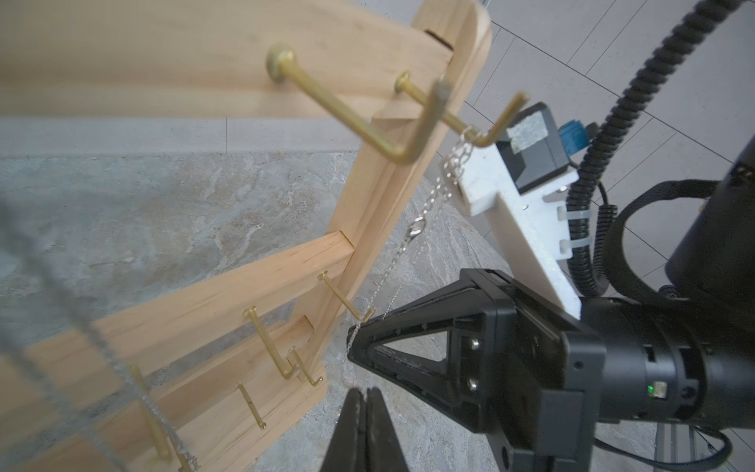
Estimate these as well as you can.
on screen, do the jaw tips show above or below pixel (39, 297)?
below
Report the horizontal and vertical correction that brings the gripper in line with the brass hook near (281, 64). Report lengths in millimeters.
left: 17; up: 94
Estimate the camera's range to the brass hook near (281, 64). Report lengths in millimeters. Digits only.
51
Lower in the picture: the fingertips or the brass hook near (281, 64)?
the fingertips
